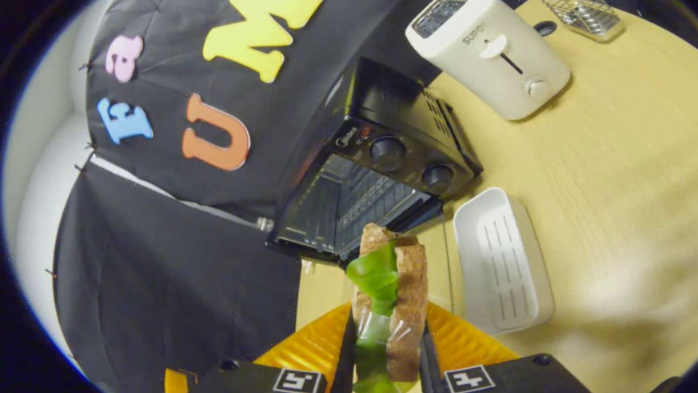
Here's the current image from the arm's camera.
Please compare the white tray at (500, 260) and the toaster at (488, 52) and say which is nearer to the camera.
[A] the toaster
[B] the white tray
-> [A] the toaster
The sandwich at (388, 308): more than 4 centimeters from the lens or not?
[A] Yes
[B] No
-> [A] Yes
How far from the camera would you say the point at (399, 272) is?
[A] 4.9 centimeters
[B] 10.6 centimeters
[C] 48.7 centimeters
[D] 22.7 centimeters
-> [B] 10.6 centimeters
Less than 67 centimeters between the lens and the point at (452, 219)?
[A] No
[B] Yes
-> [B] Yes
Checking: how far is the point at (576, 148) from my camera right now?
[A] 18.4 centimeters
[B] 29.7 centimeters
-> [A] 18.4 centimeters
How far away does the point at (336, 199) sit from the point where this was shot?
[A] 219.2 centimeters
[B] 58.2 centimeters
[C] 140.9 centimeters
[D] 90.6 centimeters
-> [B] 58.2 centimeters
